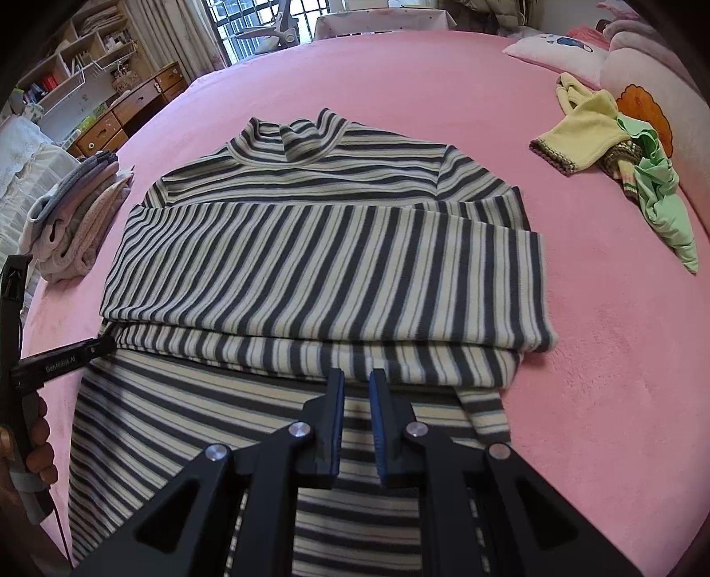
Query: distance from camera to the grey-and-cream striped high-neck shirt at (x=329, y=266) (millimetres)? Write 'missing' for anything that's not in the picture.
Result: It's roughly 180 millimetres from the lens.
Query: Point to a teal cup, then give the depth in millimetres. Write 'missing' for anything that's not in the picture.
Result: missing
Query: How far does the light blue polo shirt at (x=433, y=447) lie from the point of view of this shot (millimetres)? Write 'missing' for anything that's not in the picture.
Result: missing
